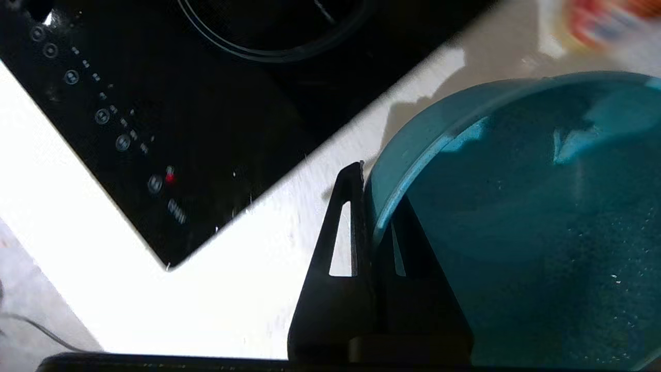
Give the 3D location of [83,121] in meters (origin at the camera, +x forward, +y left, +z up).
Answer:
(0.304, 0.228, 0.062)

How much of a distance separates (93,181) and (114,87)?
0.293ft

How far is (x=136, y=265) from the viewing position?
1.051 ft

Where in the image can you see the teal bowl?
[516,217]

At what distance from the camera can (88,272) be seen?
1.068 feet

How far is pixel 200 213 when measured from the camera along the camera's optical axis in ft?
0.989

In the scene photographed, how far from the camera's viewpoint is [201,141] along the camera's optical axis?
11.61 inches

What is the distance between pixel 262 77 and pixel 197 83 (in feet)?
0.191

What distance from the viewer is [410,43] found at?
271mm

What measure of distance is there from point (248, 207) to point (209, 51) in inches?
5.44

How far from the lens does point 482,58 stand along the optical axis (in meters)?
0.267

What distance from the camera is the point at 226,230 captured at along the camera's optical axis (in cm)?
30.0

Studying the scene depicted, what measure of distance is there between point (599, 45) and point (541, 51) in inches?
1.68

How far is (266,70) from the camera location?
0.284 metres

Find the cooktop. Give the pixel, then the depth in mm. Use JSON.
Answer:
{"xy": [154, 77], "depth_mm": 293}

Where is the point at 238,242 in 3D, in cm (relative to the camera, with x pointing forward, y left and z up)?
(30.1, 8.5, -4.7)
